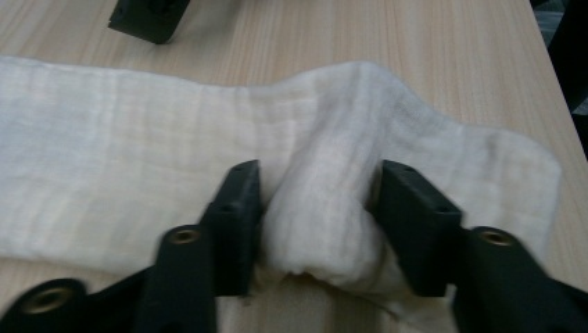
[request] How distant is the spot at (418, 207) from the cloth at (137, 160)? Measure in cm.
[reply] That's roughly 10.7 centimetres.
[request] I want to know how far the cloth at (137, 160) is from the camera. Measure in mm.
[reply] Around 122 millimetres.
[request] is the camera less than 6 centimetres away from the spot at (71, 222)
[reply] No
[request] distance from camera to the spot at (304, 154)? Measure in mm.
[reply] About 99 millimetres from the camera.
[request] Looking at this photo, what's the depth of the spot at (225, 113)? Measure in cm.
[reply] 12.6 centimetres from the camera.
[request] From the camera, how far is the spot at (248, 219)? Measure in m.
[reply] 0.080 metres, roughly.
